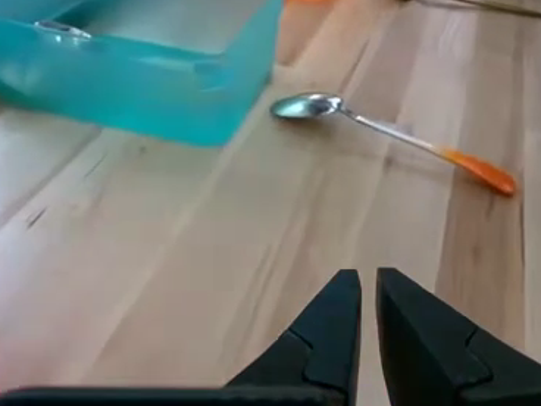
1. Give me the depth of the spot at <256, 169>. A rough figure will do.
About 290 millimeters.
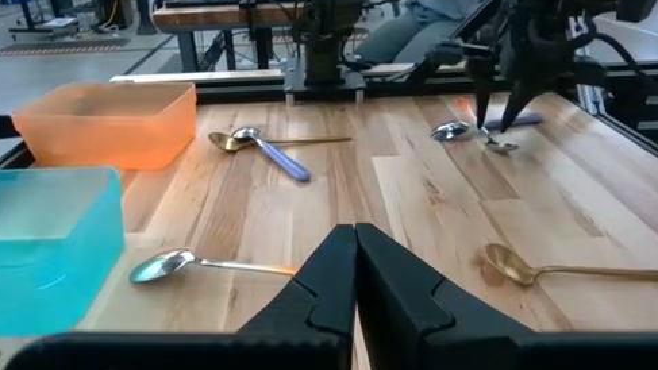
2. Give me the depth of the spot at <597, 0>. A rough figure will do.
About 393 millimeters.
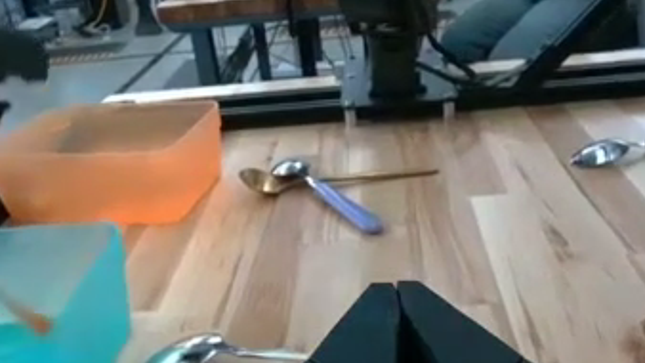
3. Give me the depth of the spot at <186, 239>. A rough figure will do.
About 489 millimeters.
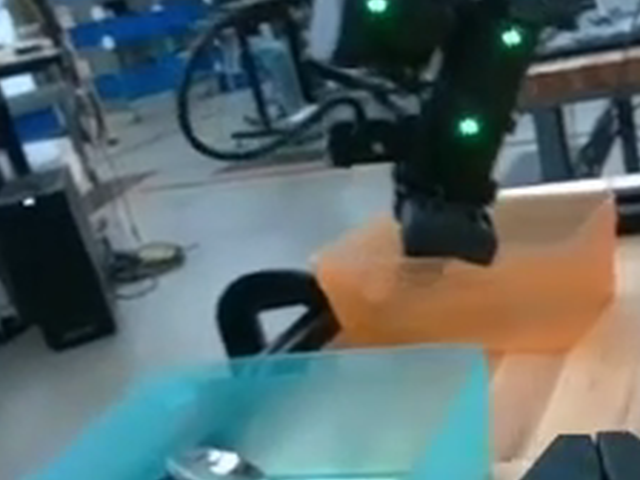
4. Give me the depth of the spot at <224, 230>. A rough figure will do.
About 4446 millimeters.
